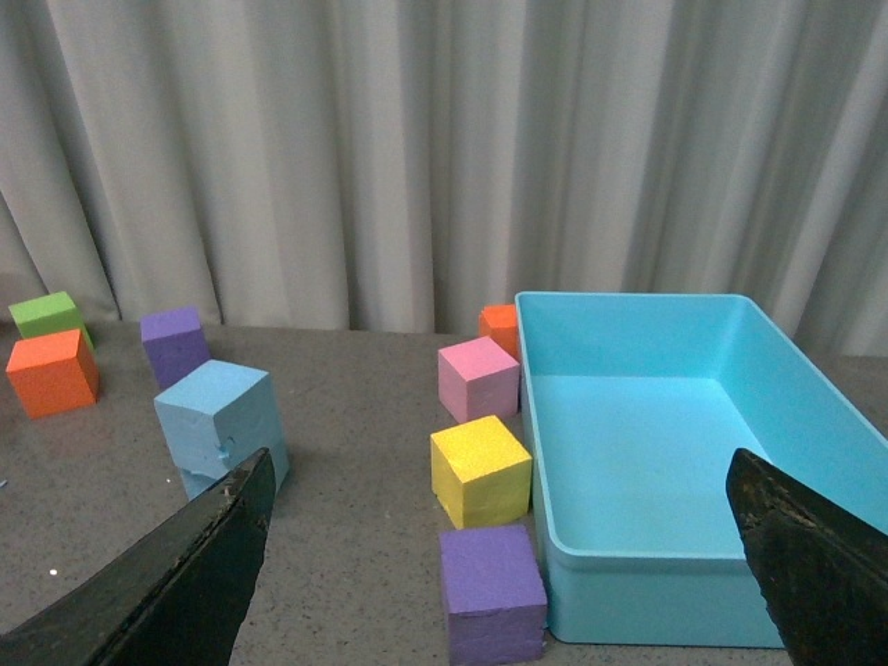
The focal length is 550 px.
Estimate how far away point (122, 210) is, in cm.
63.7
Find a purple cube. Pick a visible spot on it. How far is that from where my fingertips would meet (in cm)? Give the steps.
Where the fingertips would meet: at (488, 463), depth: about 10.0 cm
Purple cube: at (491, 590), depth: about 32.1 cm
Ahead = object depth - fingertip depth = 32.1 - 10.0 = 22.1 cm
Right of the fingertips: about 2.0 cm
Down from the fingertips: about 12.4 cm
Straight-line distance = sqrt(ahead^2 + right^2 + down^2) = sqrt(22.1^2 + 2.0^2 + 12.4^2) = 25.4 cm
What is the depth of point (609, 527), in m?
0.434
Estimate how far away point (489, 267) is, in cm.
69.4
